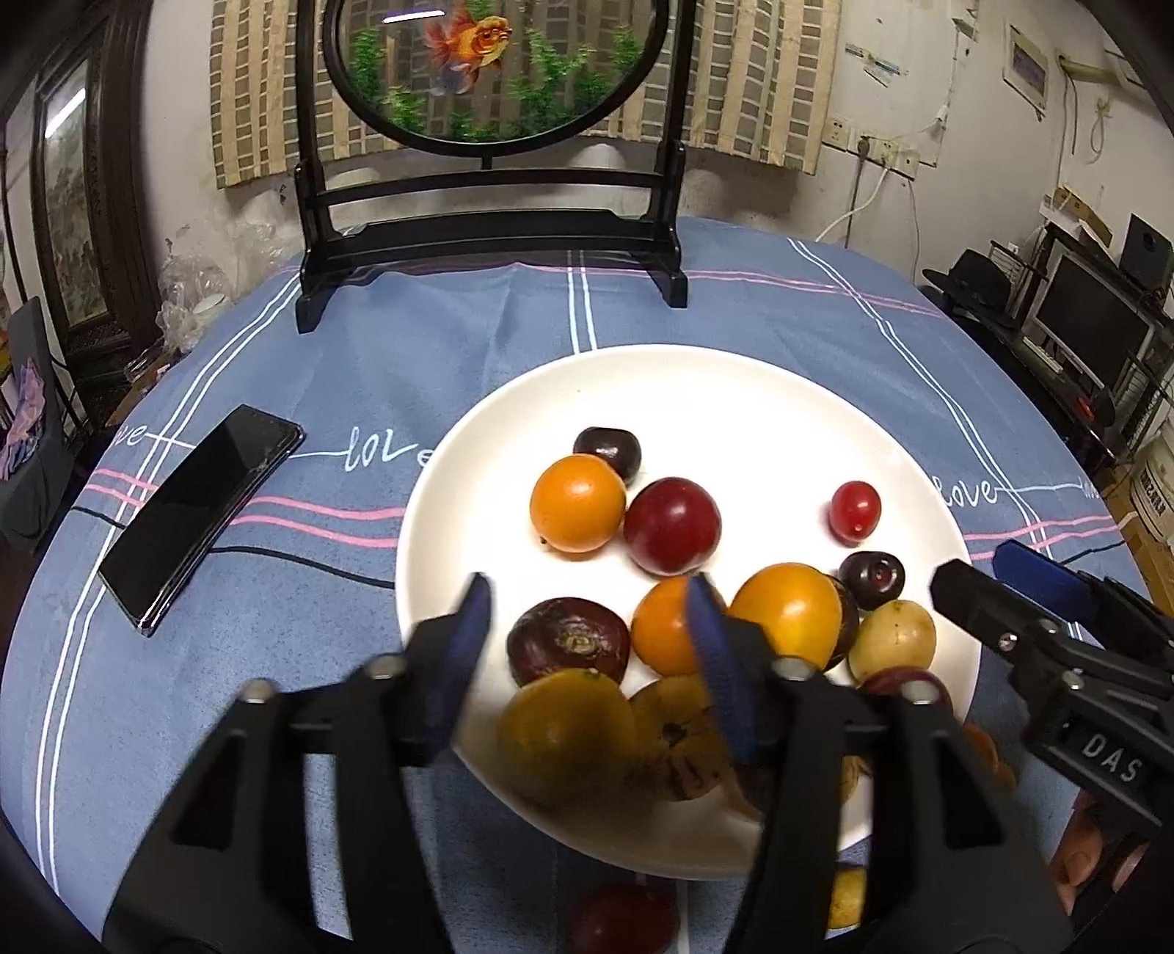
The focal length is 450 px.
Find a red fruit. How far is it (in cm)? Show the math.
Position in the image: (674, 521)
Opposite edges: (627, 544), (717, 508)
Apparent size = sqrt((717 - 627)**2 + (544 - 508)**2) = 97 px
True size ~ 3.7 cm
Distance from the camera = focal length * true size / apparent size = 450 * 3.7 / 97 = 17.2 cm
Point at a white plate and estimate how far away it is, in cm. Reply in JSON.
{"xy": [760, 435], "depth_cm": 24.2}
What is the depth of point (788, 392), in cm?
24.4
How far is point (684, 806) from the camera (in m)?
0.113
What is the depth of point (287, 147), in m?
0.657
